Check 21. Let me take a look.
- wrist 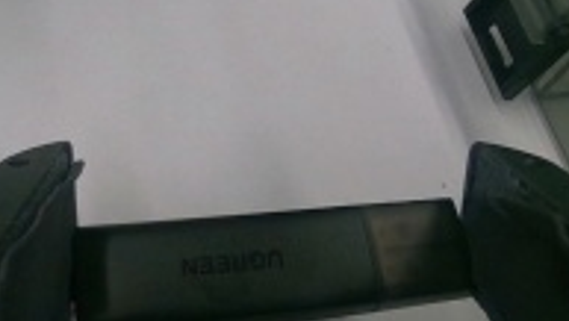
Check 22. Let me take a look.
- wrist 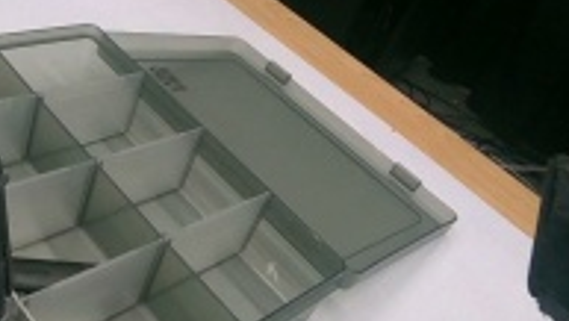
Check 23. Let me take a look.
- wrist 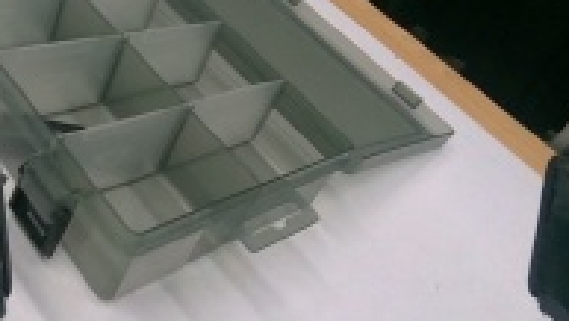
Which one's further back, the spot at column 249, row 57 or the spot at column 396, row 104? the spot at column 396, row 104
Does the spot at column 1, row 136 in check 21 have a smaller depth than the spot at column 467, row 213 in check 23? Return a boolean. true
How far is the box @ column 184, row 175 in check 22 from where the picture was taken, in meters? around 0.325 metres
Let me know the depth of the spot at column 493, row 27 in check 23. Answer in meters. around 1.989 metres
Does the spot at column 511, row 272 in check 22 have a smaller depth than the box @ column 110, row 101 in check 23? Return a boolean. false
